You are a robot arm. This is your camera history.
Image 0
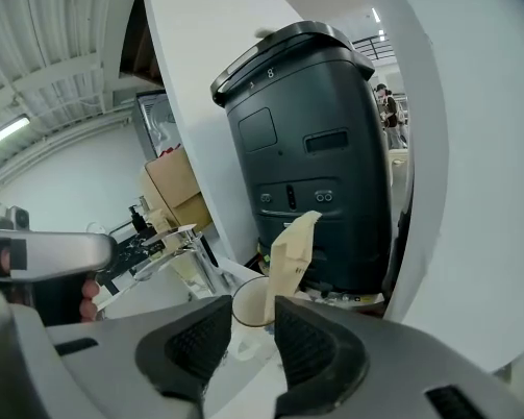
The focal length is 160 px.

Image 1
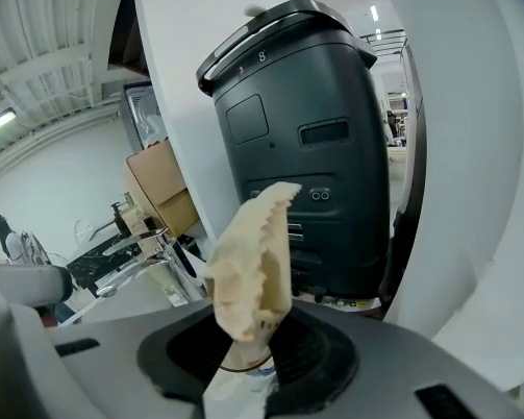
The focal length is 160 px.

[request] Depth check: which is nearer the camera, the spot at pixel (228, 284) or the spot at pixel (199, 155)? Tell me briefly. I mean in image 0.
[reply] Going with the spot at pixel (228, 284).
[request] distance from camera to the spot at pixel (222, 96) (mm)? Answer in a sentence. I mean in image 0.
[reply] It's 539 mm away.
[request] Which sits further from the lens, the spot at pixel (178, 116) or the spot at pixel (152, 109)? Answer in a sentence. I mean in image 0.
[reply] The spot at pixel (152, 109) sits farther back.
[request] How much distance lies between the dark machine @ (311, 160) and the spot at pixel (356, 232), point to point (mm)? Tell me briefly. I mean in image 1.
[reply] roughly 245 mm
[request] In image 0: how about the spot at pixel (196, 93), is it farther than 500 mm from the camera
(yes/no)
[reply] Yes.
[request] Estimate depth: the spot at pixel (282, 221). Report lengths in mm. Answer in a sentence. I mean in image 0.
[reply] Its depth is about 618 mm.
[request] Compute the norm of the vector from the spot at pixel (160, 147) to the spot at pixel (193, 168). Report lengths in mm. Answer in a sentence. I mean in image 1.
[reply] I'd say 205 mm.
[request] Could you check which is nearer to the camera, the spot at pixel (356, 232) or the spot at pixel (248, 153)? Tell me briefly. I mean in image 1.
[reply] Closer: the spot at pixel (356, 232)
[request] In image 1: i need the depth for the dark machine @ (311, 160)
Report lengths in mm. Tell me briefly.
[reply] Close to 400 mm.
